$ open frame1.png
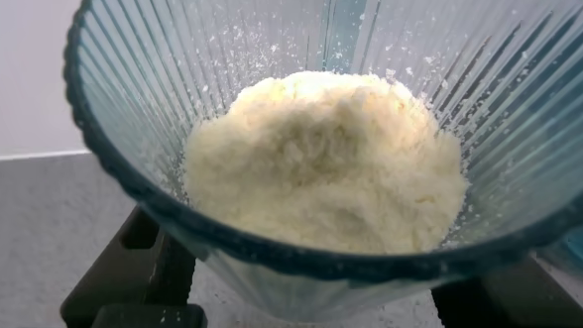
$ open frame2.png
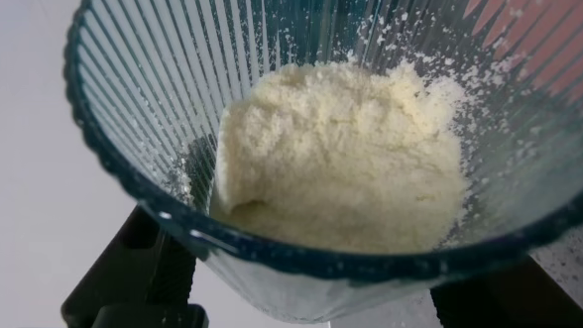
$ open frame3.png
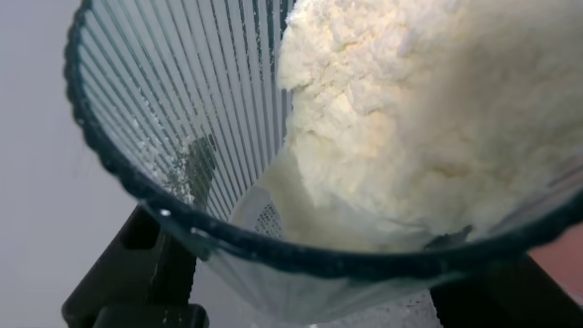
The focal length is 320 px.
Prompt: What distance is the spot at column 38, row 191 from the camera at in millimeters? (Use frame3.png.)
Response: 400

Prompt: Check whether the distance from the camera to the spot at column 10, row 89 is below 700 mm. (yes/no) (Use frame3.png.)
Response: yes

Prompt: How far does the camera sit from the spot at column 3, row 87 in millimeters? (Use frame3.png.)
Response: 385

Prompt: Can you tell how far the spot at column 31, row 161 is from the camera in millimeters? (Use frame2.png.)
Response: 419

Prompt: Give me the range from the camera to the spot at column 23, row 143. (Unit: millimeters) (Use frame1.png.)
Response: 412

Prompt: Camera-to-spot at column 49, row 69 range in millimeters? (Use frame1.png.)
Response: 311

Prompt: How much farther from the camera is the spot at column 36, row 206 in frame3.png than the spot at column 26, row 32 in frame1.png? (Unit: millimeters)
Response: 125

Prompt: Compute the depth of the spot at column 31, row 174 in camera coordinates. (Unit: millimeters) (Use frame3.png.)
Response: 398

